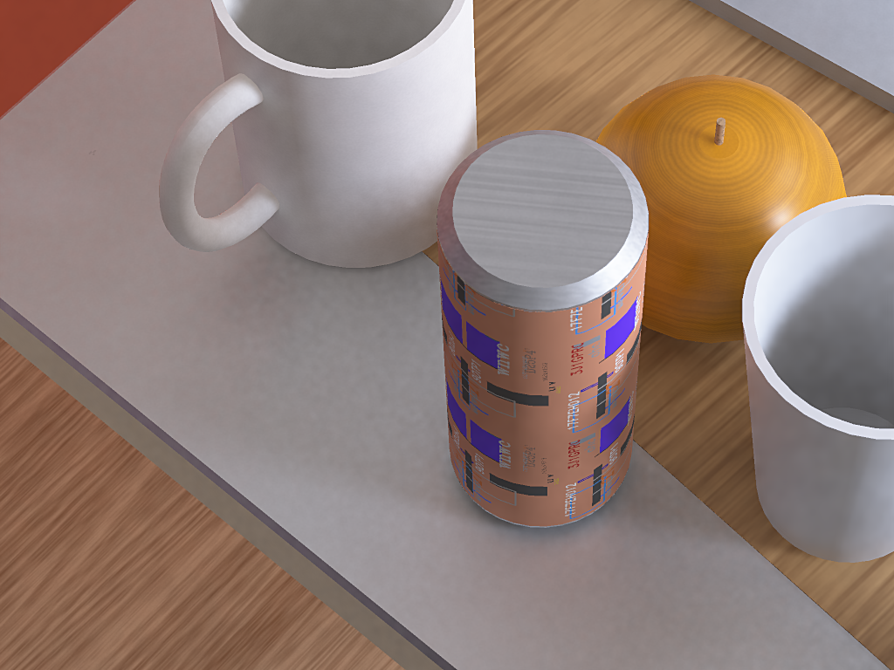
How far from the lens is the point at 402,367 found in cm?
80.2

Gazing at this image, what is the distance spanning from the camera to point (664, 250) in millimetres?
750

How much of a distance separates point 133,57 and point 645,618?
0.822 ft

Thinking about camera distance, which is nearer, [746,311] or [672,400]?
[746,311]

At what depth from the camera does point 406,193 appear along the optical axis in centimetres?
78.8

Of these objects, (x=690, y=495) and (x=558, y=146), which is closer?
(x=558, y=146)

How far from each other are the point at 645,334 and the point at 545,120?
0.082 m

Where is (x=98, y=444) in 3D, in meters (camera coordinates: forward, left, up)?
(1.625, 0.211, -0.066)

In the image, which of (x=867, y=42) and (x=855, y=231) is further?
(x=867, y=42)

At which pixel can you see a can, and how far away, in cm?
(541, 323), 66.6 cm

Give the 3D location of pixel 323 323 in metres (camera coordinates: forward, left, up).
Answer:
(0.810, 0.037, 0.004)

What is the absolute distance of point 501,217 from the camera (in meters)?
0.669

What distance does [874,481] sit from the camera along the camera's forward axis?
0.704 meters

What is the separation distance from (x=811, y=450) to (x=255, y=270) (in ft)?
0.662

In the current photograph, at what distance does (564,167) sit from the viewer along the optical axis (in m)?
0.675

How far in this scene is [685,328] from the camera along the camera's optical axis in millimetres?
768

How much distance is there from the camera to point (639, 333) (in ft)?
2.335

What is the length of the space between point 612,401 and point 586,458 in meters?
0.026
